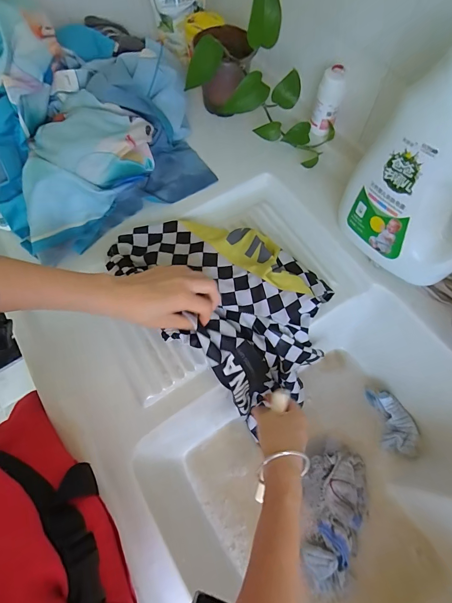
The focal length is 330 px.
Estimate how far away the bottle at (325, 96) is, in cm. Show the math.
Edge pixels: (338, 63), (319, 137)
Actual size ≈ 12.8 cm
Apparent size = √((338 − 319)² + (137 − 63)²) = 76 px
Depth = focal length × actual size / apparent size = 330 × 12.8 / 76 = 55.6 cm
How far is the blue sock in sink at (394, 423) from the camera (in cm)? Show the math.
Edge pixels: (384, 390), (407, 457)
Actual size ≈ 12.0 cm
Apparent size = √((407 − 384)² + (457 − 390)²) = 71 px
Depth = focal length × actual size / apparent size = 330 × 12.0 / 71 = 55.8 cm
